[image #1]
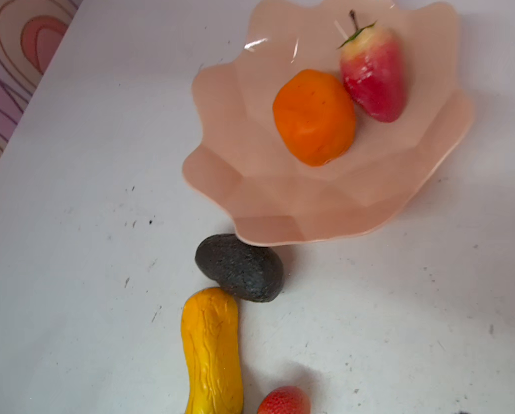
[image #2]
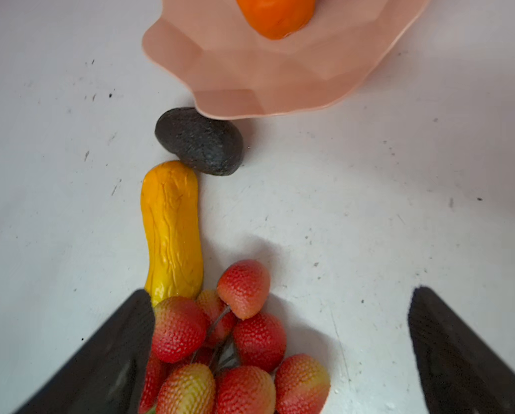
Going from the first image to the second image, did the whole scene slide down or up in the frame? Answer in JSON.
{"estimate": "up"}

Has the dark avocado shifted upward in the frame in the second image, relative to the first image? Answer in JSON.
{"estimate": "yes"}

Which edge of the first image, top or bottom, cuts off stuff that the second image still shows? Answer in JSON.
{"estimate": "bottom"}

